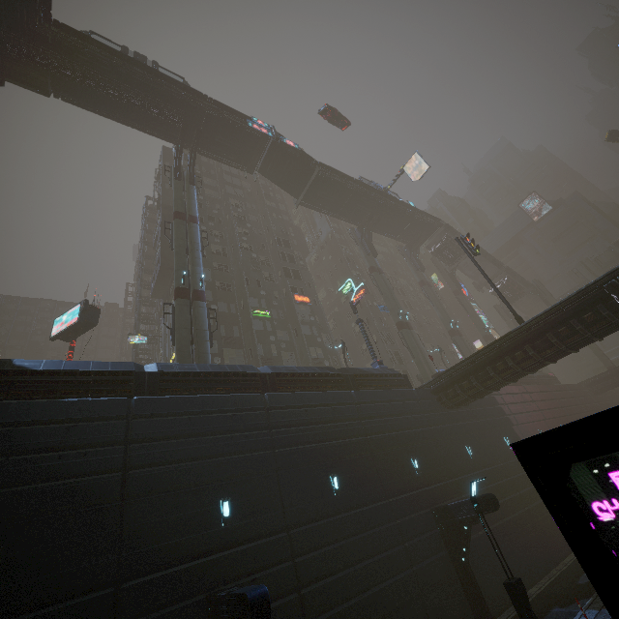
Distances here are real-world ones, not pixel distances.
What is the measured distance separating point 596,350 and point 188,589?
5936 cm

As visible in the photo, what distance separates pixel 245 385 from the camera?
16141 mm

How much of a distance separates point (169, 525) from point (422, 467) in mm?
14180

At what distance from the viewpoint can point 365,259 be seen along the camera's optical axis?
139 ft

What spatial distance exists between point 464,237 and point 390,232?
21.8 m

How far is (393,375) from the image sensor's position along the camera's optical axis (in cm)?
2305

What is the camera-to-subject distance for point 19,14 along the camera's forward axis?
22.8 meters

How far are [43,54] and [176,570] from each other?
3596 centimetres

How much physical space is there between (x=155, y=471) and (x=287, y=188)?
33.8 metres

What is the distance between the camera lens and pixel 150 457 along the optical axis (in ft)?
38.4

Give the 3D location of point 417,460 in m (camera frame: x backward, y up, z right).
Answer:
(-18.62, -9.11, 6.49)

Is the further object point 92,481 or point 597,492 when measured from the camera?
point 92,481

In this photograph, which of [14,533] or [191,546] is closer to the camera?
[14,533]

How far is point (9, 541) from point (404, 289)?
56.7 metres

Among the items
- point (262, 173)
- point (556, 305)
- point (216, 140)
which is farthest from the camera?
point (262, 173)

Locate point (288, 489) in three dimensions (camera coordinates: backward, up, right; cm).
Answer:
(-1382, -805, -93)

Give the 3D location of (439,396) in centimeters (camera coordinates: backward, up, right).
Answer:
(-2295, -642, 965)

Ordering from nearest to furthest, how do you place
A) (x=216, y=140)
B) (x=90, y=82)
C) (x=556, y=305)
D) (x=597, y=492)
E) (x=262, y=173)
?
(x=597, y=492) < (x=556, y=305) < (x=90, y=82) < (x=216, y=140) < (x=262, y=173)

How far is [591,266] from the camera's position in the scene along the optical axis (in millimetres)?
52031

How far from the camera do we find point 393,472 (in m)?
17.3

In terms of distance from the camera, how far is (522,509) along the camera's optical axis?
20984 millimetres

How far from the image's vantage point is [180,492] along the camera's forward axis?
11695mm
